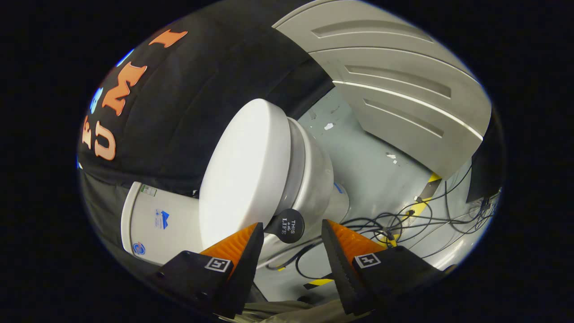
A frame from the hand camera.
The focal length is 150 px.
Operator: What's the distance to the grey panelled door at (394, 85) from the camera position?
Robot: 6.6 in
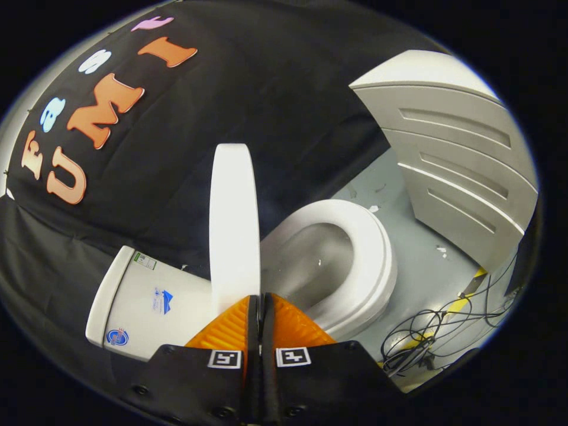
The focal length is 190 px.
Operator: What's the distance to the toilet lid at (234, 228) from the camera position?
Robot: 5.5 in
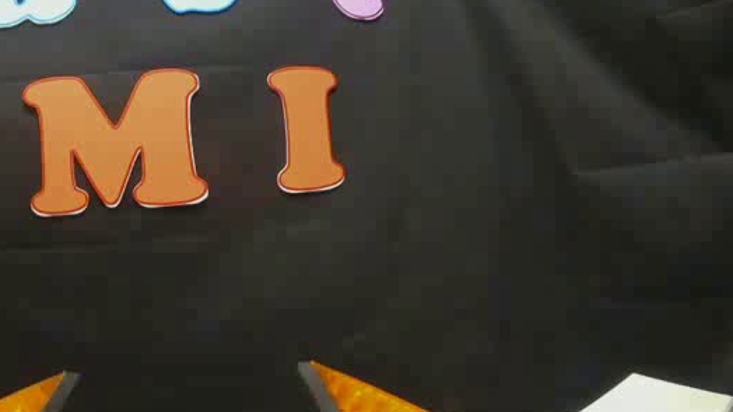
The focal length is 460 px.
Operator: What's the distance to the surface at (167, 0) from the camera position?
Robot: 36.4 in
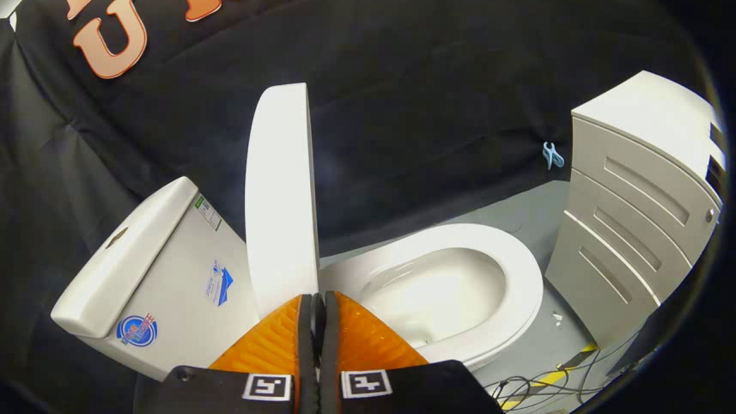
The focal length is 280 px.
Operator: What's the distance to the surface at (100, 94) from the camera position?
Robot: 23.1 in
